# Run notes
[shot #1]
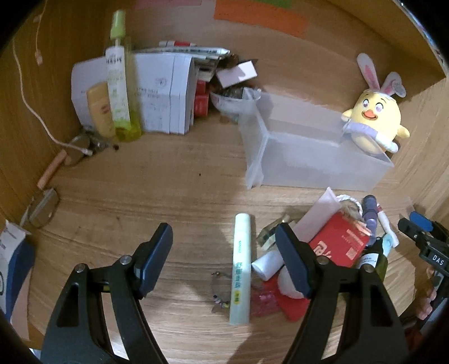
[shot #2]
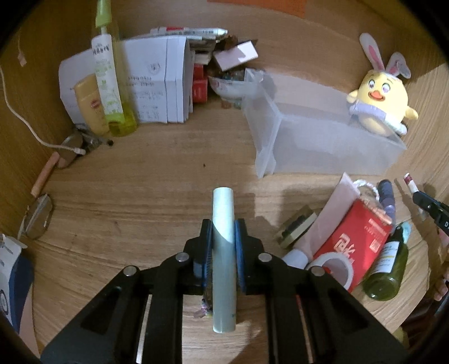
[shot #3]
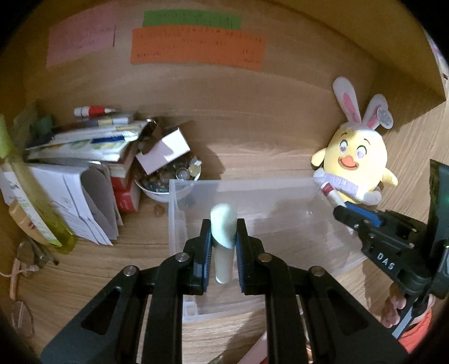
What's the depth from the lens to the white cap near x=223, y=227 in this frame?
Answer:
10.2 centimeters.
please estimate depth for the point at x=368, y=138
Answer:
24.8 centimeters.
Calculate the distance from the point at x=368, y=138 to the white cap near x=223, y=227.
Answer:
34.5 centimeters.
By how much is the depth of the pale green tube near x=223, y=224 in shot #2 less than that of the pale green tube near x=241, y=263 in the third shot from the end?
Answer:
2.4 centimeters.
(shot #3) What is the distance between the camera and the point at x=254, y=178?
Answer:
39.1 centimeters.
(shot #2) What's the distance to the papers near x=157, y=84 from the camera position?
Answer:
19.7 centimeters.
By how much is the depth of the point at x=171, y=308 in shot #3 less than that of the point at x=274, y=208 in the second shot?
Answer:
11.7 centimeters.
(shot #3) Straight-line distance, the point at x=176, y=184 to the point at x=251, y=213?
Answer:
13.7 centimeters.
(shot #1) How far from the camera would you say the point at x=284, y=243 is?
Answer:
8.9 centimeters.
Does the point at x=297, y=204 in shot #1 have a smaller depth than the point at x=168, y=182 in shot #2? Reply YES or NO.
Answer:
NO.
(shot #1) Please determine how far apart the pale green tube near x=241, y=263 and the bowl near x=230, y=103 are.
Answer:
26.8 centimeters.
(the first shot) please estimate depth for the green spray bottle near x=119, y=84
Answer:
18.4 centimeters.
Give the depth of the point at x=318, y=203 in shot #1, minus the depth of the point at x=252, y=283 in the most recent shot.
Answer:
11.1 centimeters.
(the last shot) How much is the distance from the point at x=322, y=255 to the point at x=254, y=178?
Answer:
22.6 centimeters.
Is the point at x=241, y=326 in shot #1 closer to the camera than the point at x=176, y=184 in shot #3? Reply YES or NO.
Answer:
YES.
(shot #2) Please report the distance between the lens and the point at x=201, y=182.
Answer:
18.0 centimeters.
